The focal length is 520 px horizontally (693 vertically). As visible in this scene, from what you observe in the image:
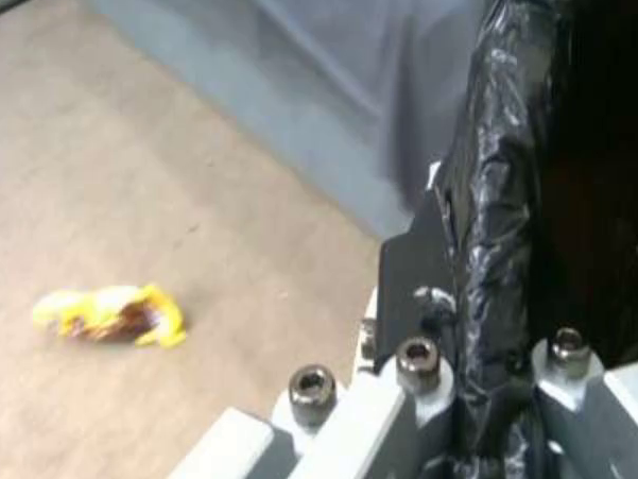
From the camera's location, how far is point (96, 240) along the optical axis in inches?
31.55

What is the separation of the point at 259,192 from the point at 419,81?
37.2 centimetres

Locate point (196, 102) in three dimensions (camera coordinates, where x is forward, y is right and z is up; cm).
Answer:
(96.4, -20.9, 17.9)

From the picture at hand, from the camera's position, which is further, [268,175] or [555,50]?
[268,175]

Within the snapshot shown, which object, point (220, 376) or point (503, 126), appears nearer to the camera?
point (503, 126)

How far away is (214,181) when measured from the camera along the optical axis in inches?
32.28

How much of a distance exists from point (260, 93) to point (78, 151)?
45.6 cm

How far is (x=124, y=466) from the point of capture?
563mm

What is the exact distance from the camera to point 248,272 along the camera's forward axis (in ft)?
2.26

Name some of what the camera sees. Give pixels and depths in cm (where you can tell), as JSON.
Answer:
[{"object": "bin", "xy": [506, 194]}, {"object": "wrapper", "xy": [110, 315], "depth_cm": 66.1}]

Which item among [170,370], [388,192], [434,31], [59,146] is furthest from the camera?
[59,146]

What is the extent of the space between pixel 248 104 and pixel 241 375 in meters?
0.27

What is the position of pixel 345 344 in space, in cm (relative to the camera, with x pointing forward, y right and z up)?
(58.8, 3.1, -8.8)

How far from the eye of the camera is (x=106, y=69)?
3.741 feet

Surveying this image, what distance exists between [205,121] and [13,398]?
426 mm

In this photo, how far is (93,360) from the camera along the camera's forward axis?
0.66 meters

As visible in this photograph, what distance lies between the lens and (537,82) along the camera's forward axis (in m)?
0.10

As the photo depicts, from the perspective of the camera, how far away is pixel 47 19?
1.39 metres
